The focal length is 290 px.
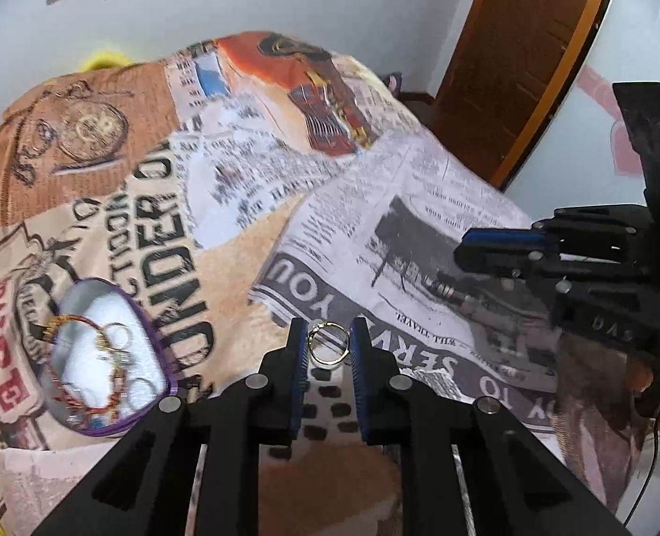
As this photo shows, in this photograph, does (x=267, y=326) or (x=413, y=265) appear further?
(x=413, y=265)

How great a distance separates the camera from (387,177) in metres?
0.250

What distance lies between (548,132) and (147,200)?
1.247m

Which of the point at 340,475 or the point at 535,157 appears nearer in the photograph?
the point at 340,475

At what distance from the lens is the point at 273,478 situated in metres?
0.100

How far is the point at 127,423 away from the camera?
0.353ft

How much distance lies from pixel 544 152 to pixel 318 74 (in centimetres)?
95.6

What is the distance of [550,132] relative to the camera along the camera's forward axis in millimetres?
770

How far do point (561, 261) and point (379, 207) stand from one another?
0.141m

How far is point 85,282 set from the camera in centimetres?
13.6

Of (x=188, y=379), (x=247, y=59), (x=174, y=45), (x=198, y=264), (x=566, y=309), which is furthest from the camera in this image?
(x=174, y=45)

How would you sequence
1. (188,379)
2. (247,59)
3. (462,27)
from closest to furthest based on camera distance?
(188,379)
(247,59)
(462,27)

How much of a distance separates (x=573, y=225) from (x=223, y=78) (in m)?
0.595

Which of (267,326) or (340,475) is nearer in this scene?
(340,475)

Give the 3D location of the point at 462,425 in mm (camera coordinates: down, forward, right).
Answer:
(44, 65, 36)

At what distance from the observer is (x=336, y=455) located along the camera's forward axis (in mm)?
112

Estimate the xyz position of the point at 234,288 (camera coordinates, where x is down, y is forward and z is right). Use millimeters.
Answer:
(13, 178, -62)

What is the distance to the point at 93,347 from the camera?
12.9 cm

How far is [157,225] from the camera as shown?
0.662 ft

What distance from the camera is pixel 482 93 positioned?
4.578 ft

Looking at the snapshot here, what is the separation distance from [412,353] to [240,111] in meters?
0.323

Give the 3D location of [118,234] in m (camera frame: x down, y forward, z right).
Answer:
(-0.025, 0.186, -0.172)

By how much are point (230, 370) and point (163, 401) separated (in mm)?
70
